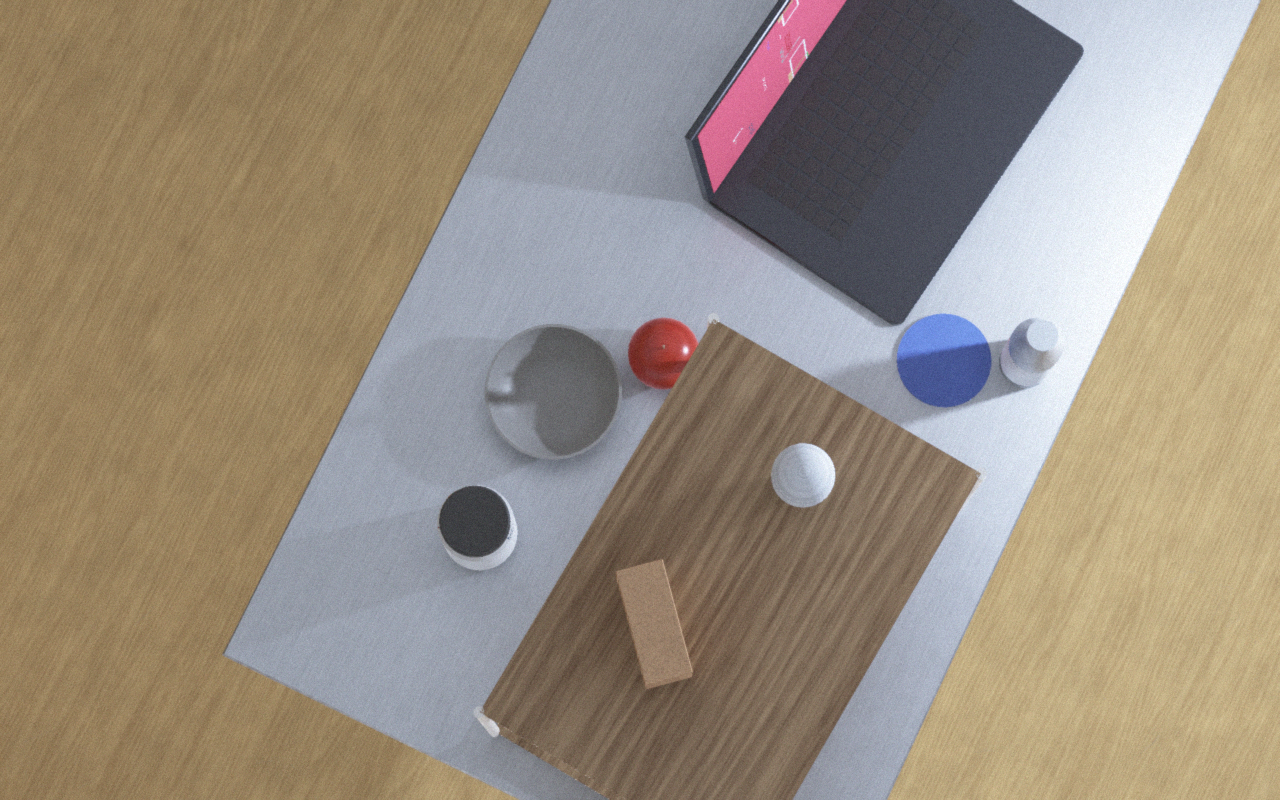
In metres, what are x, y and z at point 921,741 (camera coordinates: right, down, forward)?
(0.342, 0.415, 4.103)

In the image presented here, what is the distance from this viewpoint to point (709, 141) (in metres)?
3.214

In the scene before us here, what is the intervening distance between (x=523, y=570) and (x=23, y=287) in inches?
44.84

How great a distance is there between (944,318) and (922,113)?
0.208 m

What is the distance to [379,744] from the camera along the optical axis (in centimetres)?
410.5

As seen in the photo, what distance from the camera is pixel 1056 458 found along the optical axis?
4156 mm

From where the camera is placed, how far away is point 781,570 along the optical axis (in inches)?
118.64

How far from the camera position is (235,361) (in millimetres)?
4179

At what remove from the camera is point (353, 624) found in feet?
10.842

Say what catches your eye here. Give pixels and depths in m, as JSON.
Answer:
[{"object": "ball", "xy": [803, 475], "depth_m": 2.970}, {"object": "bottle", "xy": [1031, 352], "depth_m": 3.209}]

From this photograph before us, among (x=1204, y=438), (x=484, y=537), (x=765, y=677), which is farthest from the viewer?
(x=1204, y=438)

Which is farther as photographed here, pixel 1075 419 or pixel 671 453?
pixel 1075 419

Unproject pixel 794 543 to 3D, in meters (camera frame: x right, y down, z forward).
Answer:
(0.138, 0.128, 3.017)

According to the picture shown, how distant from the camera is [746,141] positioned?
3.347 metres

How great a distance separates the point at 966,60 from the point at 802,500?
614 millimetres

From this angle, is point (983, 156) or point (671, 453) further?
point (983, 156)

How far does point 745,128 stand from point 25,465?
1.257m

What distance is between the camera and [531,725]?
2993mm
